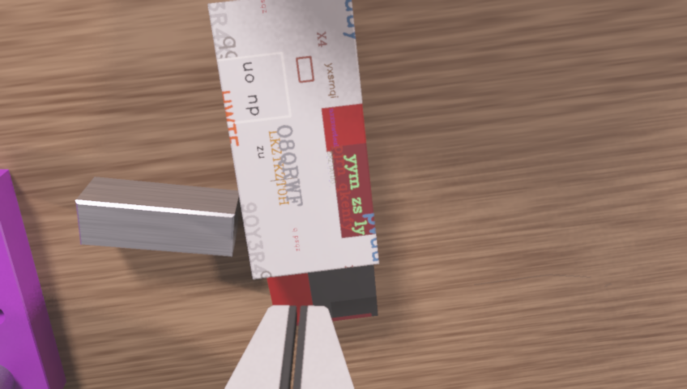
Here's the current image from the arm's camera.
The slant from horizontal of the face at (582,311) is 0 deg.
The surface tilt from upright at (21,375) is 90 deg.
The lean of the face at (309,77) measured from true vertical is 74 deg.
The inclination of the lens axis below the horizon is 61 deg.
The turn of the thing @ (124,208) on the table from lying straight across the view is 9 deg.
